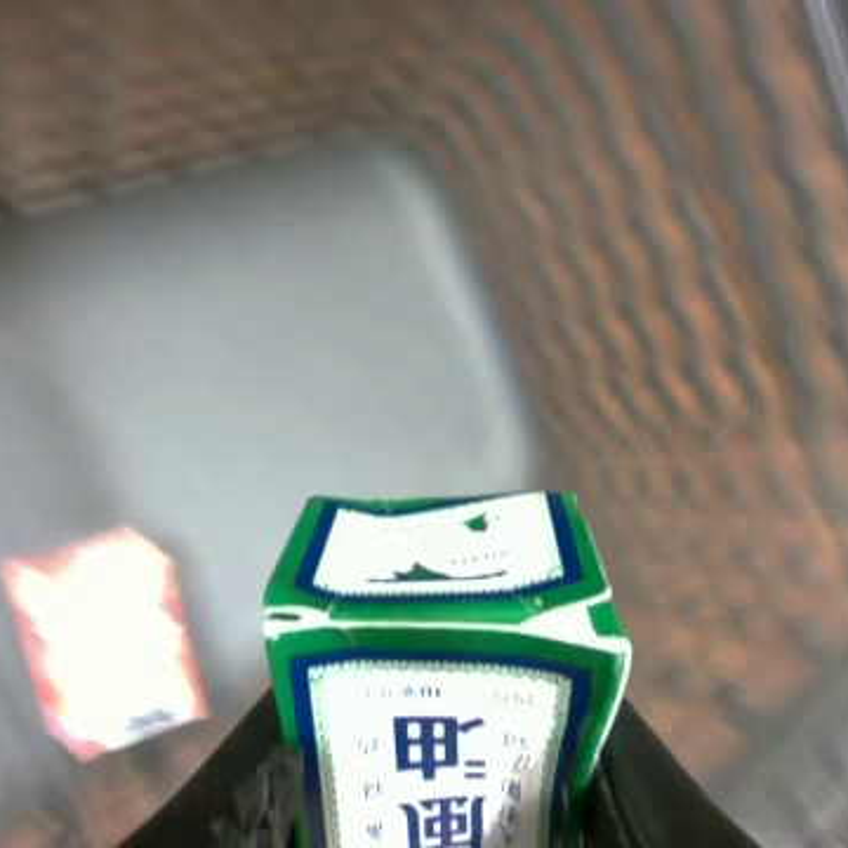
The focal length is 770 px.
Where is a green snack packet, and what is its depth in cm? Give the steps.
Position in the image: (441, 627)
Edge pixels: (275, 675), (628, 668)
Size in the image = √((628 - 275)² + (675 - 668)²) = 353 px
True size ≈ 3.1 cm
Distance from the camera = focal length × true size / size in the image = 770 × 3.1 / 353 = 6.8 cm
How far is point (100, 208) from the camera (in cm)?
34.5
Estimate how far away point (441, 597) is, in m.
0.07
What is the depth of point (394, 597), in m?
0.07
